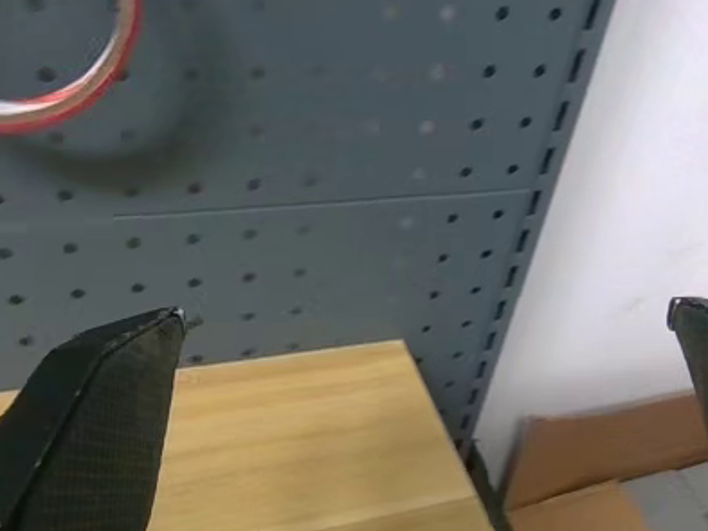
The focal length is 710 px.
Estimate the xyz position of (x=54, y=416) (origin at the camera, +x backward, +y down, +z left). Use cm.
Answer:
(-6.9, 1.5, 2.9)

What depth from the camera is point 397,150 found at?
0.966ft

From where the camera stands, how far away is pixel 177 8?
22.9 cm

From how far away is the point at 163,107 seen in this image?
9.88 inches

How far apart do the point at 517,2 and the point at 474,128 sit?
0.179 ft

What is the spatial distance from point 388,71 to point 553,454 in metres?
0.40

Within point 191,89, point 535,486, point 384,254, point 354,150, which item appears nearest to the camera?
point 191,89

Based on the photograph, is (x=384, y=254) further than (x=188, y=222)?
Yes

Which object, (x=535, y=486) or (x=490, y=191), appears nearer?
(x=490, y=191)

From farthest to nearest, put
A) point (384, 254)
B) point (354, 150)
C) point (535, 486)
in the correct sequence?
point (535, 486), point (384, 254), point (354, 150)

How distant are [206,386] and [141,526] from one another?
262 mm

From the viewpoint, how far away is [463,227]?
1.091ft

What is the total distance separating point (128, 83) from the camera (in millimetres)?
241

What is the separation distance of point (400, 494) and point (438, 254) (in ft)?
0.37

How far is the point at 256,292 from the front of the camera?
12.87 inches

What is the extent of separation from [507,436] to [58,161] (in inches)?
17.64

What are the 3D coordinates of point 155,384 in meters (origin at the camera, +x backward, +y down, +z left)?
(-0.094, 0.016, 0.026)

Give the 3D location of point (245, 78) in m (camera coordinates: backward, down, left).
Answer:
(-0.253, -0.067, 0.038)

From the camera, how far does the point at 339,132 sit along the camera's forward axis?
0.28 metres

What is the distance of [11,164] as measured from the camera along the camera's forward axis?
0.25m

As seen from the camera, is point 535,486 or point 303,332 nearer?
point 303,332

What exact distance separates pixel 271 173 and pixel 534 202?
0.417 feet

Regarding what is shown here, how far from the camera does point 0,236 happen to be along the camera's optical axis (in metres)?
0.27
